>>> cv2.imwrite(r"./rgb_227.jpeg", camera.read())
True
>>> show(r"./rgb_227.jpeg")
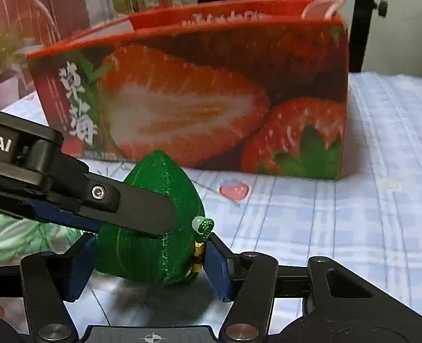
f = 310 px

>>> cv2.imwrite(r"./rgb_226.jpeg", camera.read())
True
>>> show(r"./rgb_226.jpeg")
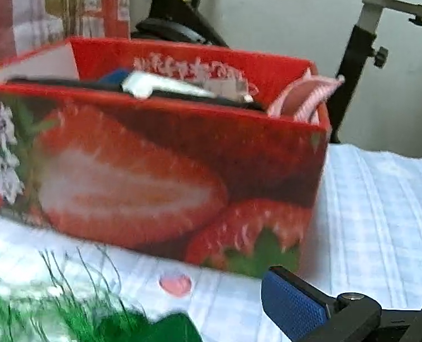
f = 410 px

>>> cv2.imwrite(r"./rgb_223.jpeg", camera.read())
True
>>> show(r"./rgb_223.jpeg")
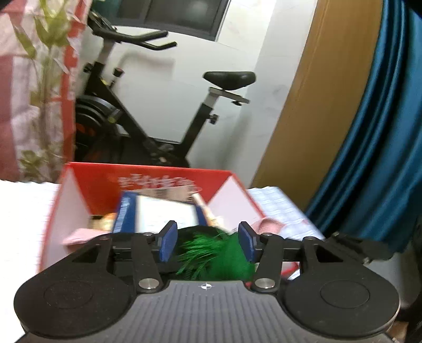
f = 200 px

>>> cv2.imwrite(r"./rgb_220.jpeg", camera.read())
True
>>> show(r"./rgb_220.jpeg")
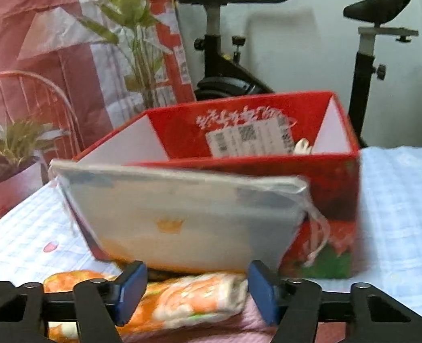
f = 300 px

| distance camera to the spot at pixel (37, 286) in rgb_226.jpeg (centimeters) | 27.8 |
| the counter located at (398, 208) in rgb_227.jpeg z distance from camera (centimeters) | 21.1 |
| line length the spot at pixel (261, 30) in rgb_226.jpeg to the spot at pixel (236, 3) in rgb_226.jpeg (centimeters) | 12.5 |
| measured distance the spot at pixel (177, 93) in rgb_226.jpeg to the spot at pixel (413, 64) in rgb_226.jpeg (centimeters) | 105.3 |
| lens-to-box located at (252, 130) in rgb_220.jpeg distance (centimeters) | 45.4 |
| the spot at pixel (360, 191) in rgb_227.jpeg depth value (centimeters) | 23.5 |
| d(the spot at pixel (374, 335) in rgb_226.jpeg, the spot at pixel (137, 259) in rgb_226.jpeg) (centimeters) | 26.0 |
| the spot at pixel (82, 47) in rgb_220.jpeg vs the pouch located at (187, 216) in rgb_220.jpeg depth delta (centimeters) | 55.8 |
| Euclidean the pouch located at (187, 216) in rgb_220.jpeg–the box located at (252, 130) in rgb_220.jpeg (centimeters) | 28.7 |
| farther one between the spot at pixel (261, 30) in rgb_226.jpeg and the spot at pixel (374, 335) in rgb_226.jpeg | spot at pixel (261, 30) in rgb_226.jpeg |
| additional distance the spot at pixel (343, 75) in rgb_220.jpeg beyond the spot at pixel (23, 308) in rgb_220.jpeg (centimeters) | 108.1 |
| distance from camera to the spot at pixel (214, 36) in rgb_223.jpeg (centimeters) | 98.0 |
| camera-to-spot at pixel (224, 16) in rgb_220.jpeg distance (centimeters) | 133.5 |
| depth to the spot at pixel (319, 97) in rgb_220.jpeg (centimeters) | 40.4 |
